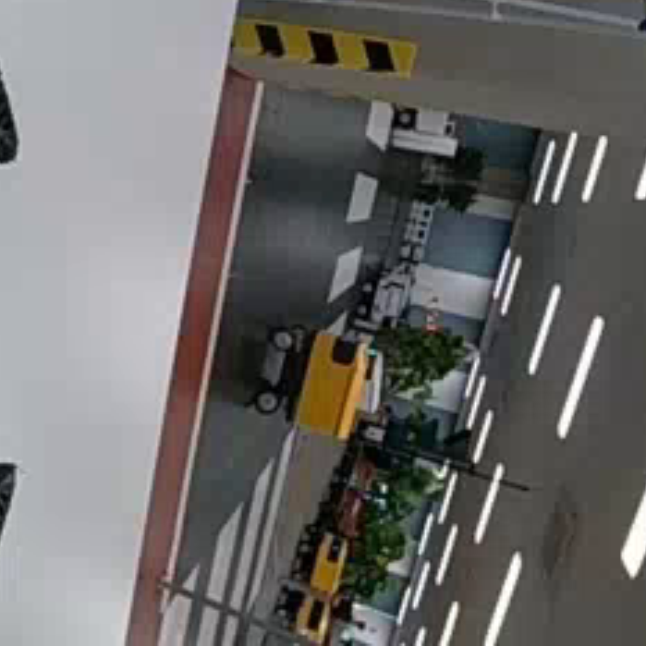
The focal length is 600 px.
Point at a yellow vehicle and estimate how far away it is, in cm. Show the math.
Pixel: (339, 359)
Opposite edges: (321, 432), (343, 343)
Apparent size = √((343 - 321)² + (432 - 343)²) = 92 px
True size ≈ 67.4 cm
Depth = focal length · true size / apparent size = 600 · 67.4 / 92 = 439.6 cm
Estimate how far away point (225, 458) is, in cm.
441.5
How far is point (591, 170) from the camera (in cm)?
769.7
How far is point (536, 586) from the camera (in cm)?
559.9
